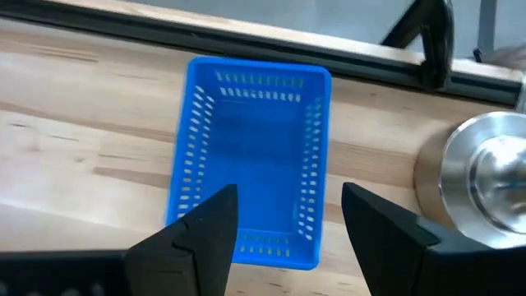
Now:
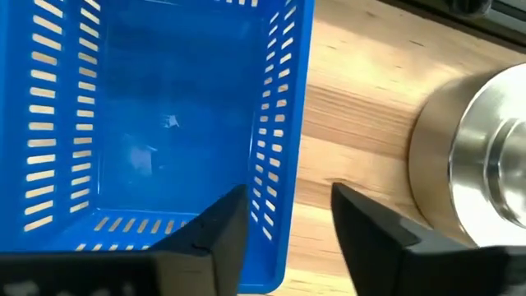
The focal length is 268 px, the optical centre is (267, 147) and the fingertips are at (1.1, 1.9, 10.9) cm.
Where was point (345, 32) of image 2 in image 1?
[357, 107]
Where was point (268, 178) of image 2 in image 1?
[308, 202]
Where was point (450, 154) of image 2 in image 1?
[439, 182]
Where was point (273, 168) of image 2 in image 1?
[311, 196]
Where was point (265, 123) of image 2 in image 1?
[305, 170]
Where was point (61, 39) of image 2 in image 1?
[198, 127]
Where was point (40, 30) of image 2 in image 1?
[192, 124]
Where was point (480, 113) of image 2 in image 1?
[456, 150]
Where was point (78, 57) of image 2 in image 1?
[202, 135]
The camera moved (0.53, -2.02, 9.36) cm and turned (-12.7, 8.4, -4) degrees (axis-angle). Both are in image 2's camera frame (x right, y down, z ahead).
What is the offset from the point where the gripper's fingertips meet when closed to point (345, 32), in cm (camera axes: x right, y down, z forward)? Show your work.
In image 1: (357, 107)
Lens distortion: small
Corrected for the turn = (357, 107) rotated by (12.7, -8.4, 4) degrees = (323, 51)
Shift in x = 323 - 345 = -22 px
Pixels from centre = 323 - 267 = 56 px
Depth = (focal length * move right - pixels from centre * move ahead) / shift = (268 * 0.53 - 56 * 9.36) / (-22) = (142.04 - 524.16) / (-22) = -382.12 / (-22) = 17.4 cm
Right of the camera = (x - centre x) * depth / focal length = (345 - 267) * 17.4 / 268 = 5.1 cm
Down from the camera = (y - centre y) * depth / focal length = (32 - 147) * 17.4 / 268 = -7.5 cm
Offset = (right, down, depth) - fingertips = (5.1, -7.5, 17.4) - (1.1, 1.9, 10.9) = (4.0, -9.4, 6.5) cm
Between the fingers? no
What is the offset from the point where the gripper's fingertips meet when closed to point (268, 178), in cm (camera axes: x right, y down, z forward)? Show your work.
In image 1: (308, 202)
Lens distortion: small
Corrected for the turn = (308, 202) rotated by (12.7, -8.4, 4) degrees = (266, 143)
Shift in y = 143 - 178 = -35 px
Pixels from centre = 143 - 147 = -4 px
Depth = (focal length * move down - pixels from centre * move ahead) / shift = (268 * (-2.02) - (-4) * 9.36) / (-35) = (-541.36 - (-37.44)) / (-35) = -503.92 / (-35) = 14.4 cm
Right of the camera = (x - centre x) * depth / focal length = (268 - 267) * 14.4 / 268 = 0.1 cm
Down from the camera = (y - centre y) * depth / focal length = (178 - 147) * 14.4 / 268 = 1.7 cm
Offset = (right, down, depth) - fingertips = (0.1, 1.7, 14.4) - (1.1, 1.9, 10.9) = (-1.0, -0.2, 3.5) cm
Between the fingers? no
